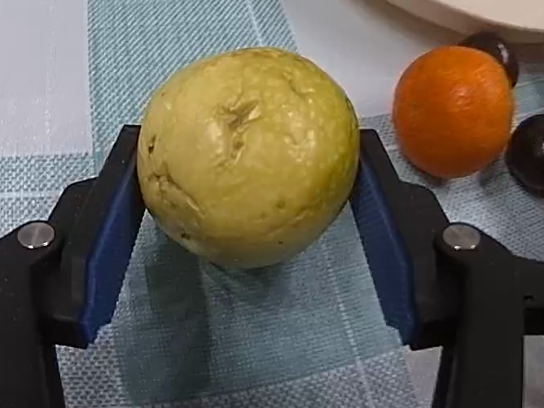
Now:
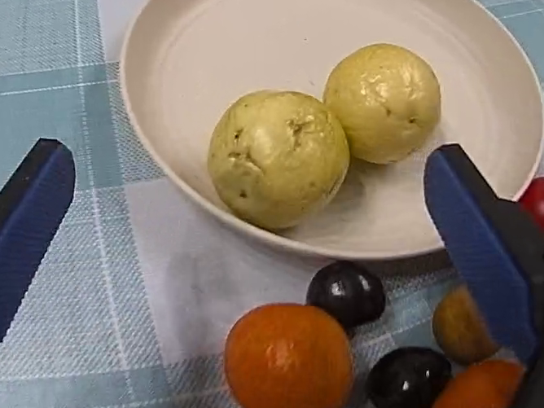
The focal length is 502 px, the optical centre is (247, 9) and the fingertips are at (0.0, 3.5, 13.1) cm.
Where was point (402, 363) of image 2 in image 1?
[537, 130]
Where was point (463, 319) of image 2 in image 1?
out of view
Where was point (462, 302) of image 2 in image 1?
out of view
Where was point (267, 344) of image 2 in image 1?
[450, 77]
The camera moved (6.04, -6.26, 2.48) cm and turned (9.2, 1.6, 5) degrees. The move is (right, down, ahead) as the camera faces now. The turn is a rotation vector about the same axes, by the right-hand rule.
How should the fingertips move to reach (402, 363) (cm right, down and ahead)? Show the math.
Same point in image 1: (537, 130)
Lens distortion: too large to triangulate
Depth: about 13.6 cm
Right of the camera: about 5.4 cm
Down from the camera: about 12.4 cm
From the fingertips = (right, down, depth) - fingertips = (5.4, 12.4, 13.6) - (0.0, 3.5, 13.1) = (5.4, 8.9, 0.5) cm
If I closed now, would that point be between the fingertips? no
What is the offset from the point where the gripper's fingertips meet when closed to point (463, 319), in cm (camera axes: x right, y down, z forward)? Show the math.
Same point in image 1: out of view, so can't triangulate
Depth: about 14.4 cm
Right of the camera: about 7.9 cm
Down from the camera: about 11.3 cm
From the fingertips = (right, down, depth) - fingertips = (7.9, 11.3, 14.4) - (0.0, 3.5, 13.1) = (7.9, 7.8, 1.3) cm
If I closed now, would that point be between the fingertips? no
